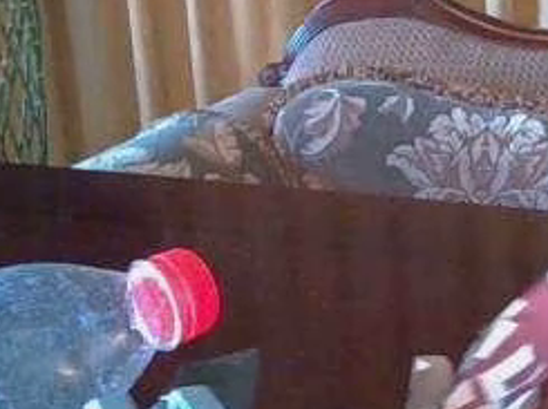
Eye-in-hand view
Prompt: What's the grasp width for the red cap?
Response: Approx. 30 millimetres

